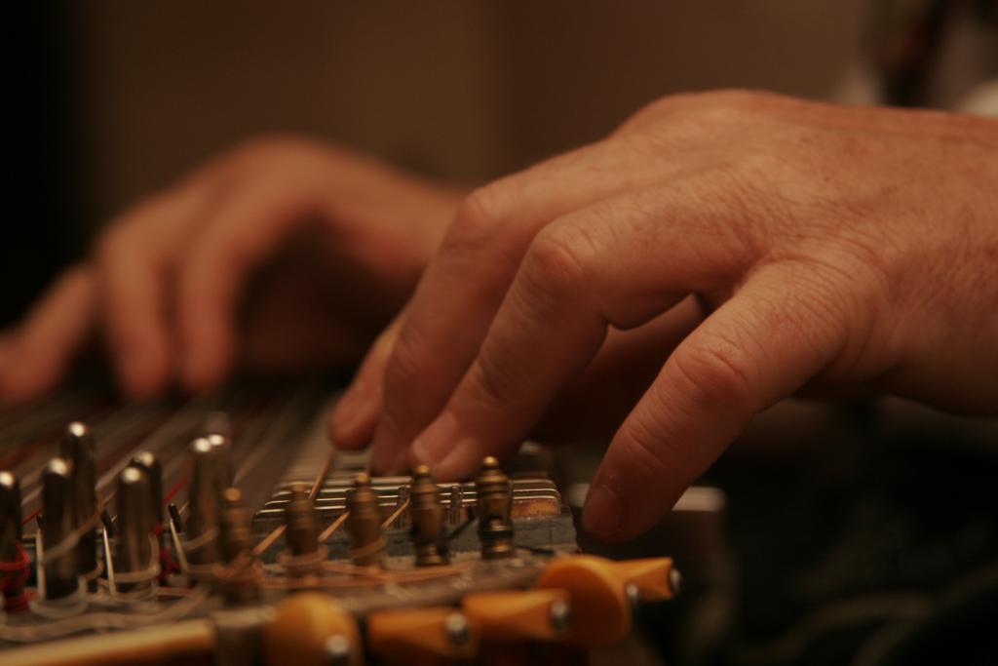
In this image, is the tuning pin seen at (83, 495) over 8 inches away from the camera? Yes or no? yes
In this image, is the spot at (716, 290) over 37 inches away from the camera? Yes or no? no
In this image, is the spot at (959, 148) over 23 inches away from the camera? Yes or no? no
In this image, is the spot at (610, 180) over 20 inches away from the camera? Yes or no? no
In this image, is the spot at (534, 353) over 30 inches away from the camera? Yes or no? no
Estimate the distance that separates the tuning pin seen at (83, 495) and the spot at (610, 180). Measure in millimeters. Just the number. 173
